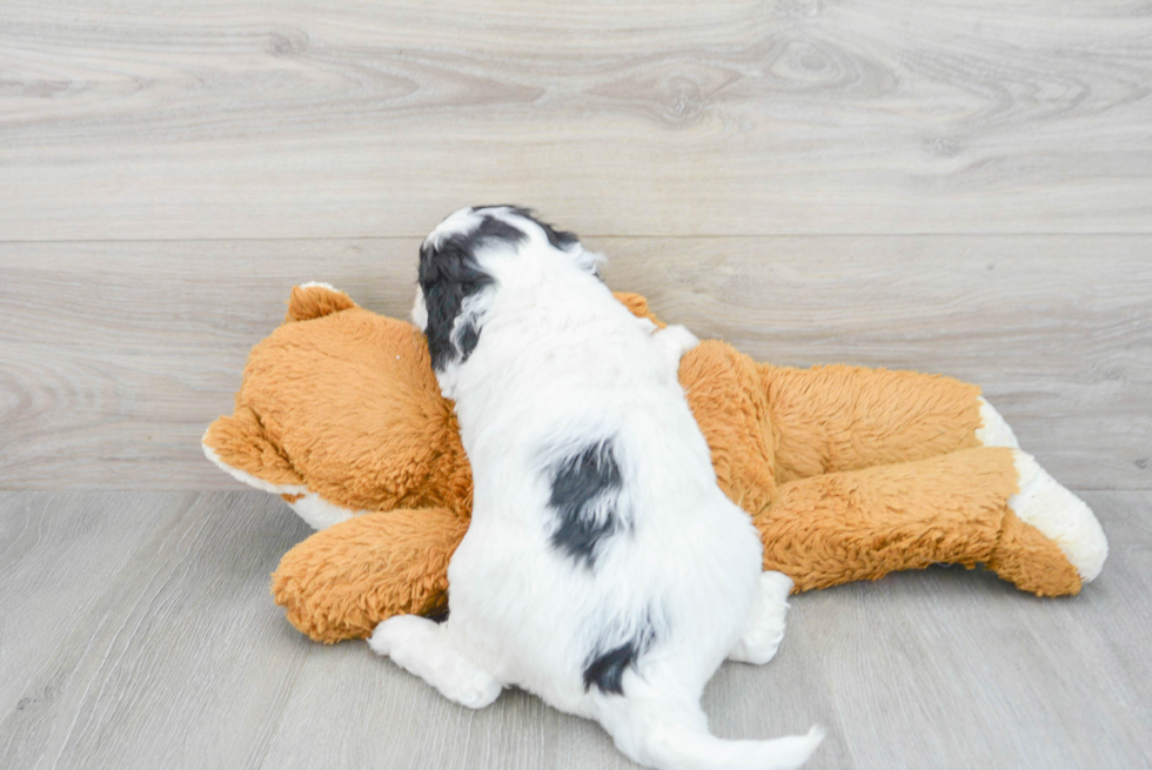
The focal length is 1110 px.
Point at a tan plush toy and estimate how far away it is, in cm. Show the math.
Position in the image: (754, 419)
Endpoints: (203, 447), (1092, 517)
Size in the image = sqrt((1092 - 203)^2 + (517 - 447)^2) = 892 px
True size: about 57.0 cm
Depth = focal length * true size / size in the image = 1110 * 57.0 / 892 = 70.9 cm
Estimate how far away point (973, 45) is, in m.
0.723
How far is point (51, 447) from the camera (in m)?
0.867
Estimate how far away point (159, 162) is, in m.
0.769
